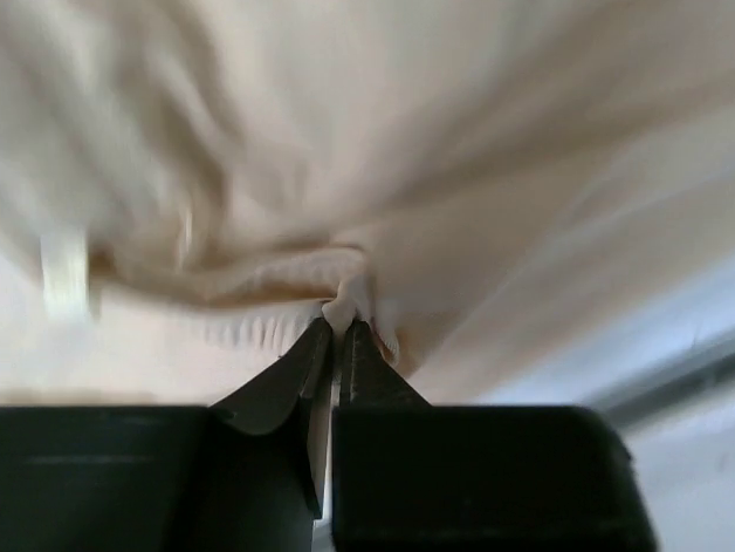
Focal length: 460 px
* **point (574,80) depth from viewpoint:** 124mm
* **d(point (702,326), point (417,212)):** 125mm
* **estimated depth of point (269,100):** 133mm
